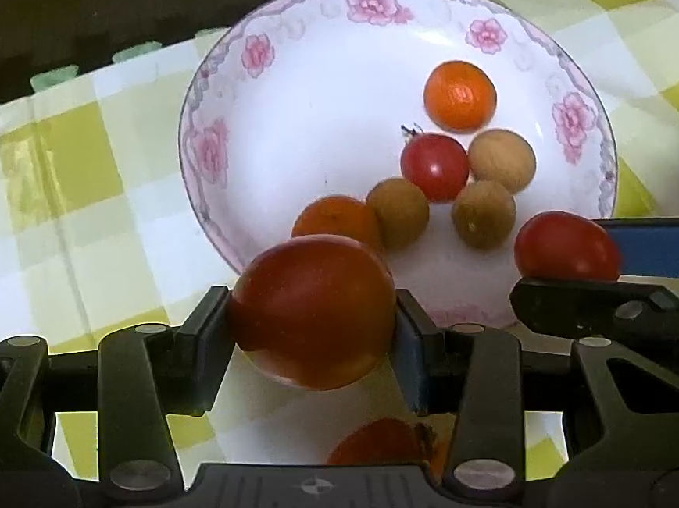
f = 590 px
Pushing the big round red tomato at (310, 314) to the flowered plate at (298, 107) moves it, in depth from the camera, farther
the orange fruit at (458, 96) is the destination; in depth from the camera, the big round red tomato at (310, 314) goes farther
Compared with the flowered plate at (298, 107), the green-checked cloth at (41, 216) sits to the left in the photo.
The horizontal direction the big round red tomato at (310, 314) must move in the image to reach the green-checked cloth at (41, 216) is left.
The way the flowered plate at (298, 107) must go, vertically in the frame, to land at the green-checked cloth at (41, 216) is down.
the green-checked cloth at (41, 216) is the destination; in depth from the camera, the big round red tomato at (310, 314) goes farther
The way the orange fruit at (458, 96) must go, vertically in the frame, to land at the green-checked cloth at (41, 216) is down.
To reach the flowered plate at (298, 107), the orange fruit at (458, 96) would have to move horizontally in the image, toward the left.
